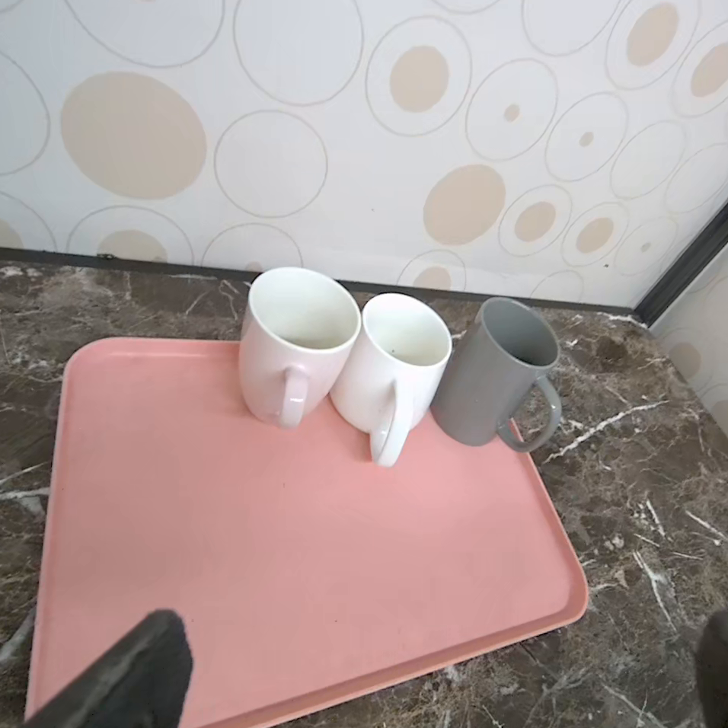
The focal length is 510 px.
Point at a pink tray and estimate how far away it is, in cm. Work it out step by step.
Location: (343, 574)
Opposite edges: (46, 530), (587, 595)
Apparent size = sqrt((587 - 46)^2 + (595 - 530)^2) = 545 px
True size: about 39.2 cm
Depth = focal length * true size / apparent size = 510 * 39.2 / 545 = 36.7 cm
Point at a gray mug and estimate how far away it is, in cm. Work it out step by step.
Location: (505, 356)
Opposite edges: (483, 444), (534, 312)
Apparent size = sqrt((534 - 483)^2 + (444 - 312)^2) = 142 px
True size: about 12.5 cm
Depth = focal length * true size / apparent size = 510 * 12.5 / 142 = 44.9 cm
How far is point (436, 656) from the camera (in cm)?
35.5
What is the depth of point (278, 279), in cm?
38.1
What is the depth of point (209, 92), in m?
0.423
